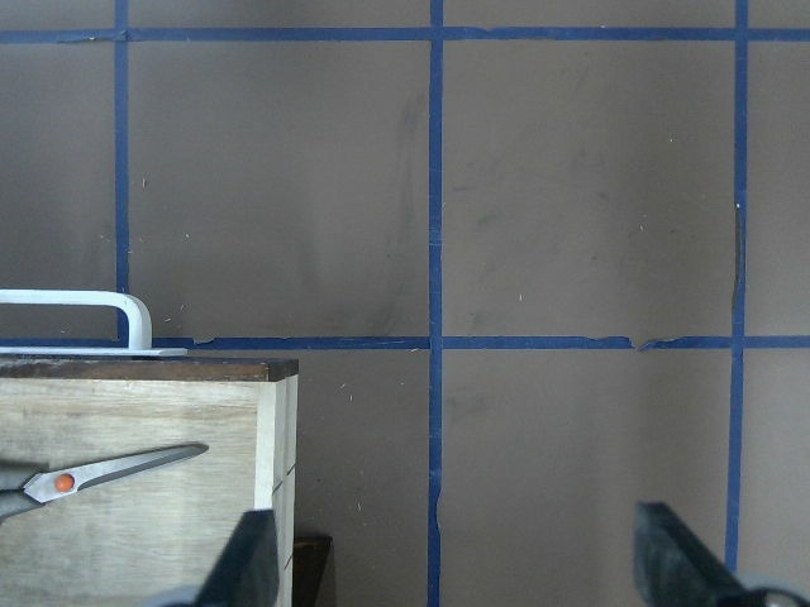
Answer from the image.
- required lateral move for the scissors located at [29, 487]: left
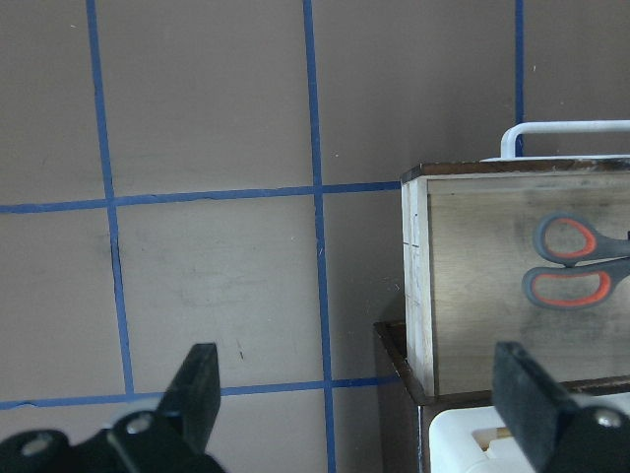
- required lateral move for the scissors located at [598, 246]: right
